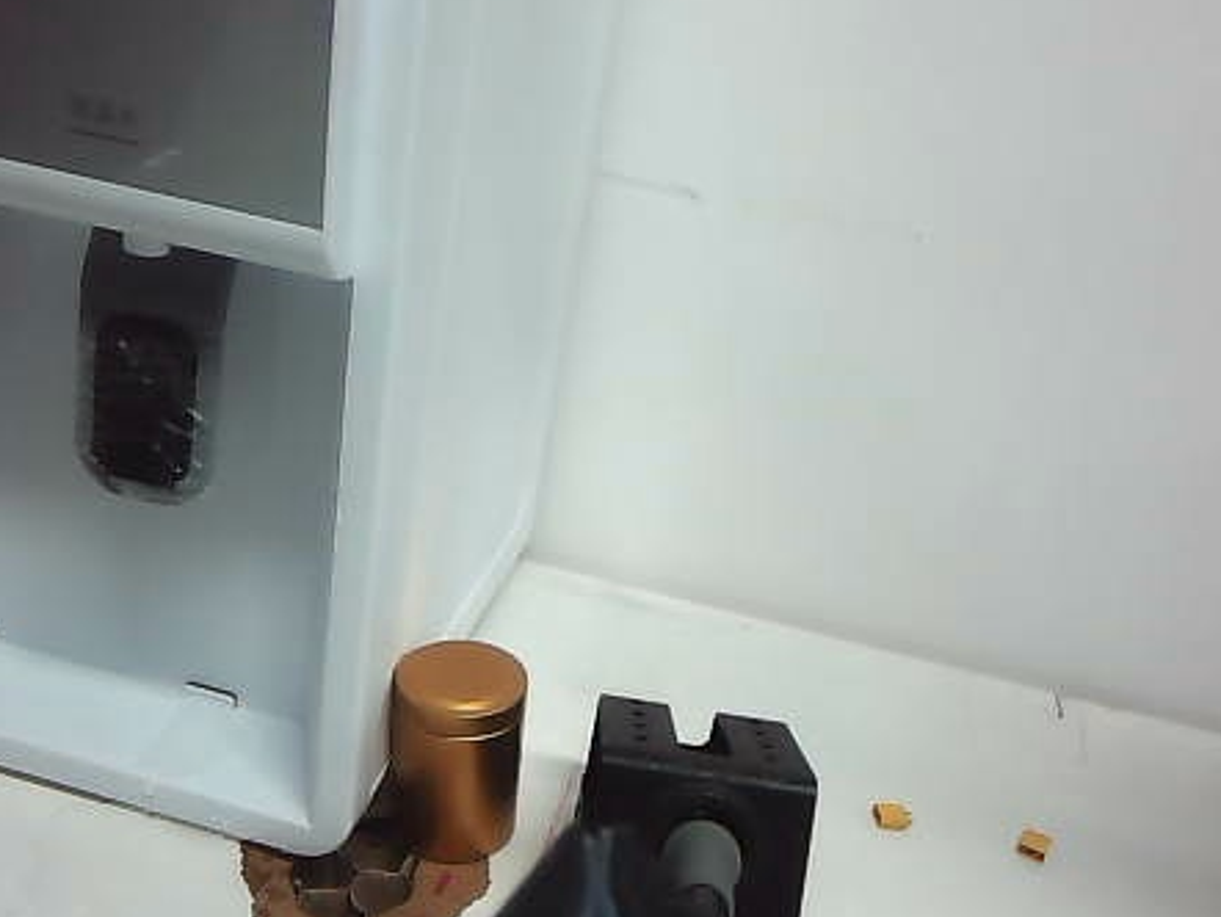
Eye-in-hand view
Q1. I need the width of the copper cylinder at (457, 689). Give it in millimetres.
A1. ~44 mm

